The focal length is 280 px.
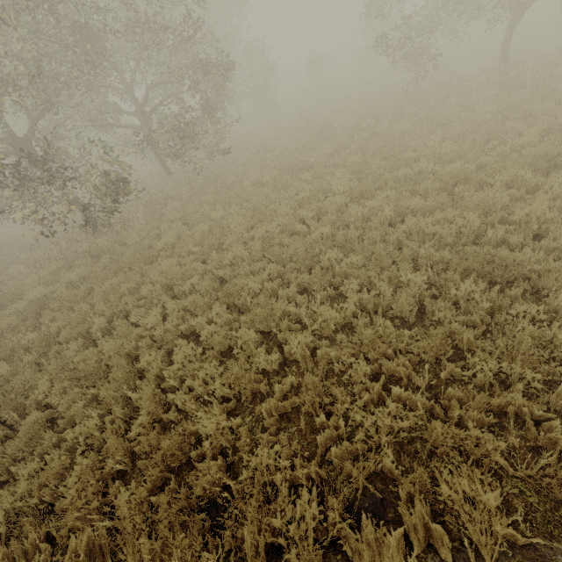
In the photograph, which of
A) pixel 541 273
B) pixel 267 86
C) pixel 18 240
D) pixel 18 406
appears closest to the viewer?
pixel 541 273

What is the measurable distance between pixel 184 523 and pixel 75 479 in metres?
1.87

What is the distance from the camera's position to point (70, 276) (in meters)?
9.61

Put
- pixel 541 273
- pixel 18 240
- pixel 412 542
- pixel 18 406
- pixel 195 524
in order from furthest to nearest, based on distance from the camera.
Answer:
pixel 18 240
pixel 18 406
pixel 541 273
pixel 195 524
pixel 412 542

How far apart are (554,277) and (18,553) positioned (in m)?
8.42

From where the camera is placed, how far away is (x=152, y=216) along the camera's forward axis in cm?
1198

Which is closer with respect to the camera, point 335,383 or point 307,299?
point 335,383

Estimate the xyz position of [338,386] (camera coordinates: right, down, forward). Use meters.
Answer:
(0.88, 1.61, 4.29)

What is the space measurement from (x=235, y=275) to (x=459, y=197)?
5993 millimetres

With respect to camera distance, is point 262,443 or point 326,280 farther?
point 326,280

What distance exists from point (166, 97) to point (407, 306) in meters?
16.7

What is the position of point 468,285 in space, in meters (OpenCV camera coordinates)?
(3.04, 0.08, 4.55)

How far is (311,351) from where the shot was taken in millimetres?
5113

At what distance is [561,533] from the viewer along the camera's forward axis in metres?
2.66

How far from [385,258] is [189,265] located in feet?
17.9

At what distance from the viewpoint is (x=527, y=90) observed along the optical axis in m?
10.8

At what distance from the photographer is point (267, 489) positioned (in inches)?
130

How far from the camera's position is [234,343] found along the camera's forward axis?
5.63 m

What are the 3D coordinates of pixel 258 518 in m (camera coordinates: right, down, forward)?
(-0.26, 2.75, 3.25)

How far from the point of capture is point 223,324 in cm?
601

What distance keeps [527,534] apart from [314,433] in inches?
91.5

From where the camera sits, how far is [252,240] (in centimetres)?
875

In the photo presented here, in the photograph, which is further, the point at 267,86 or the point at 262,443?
the point at 267,86
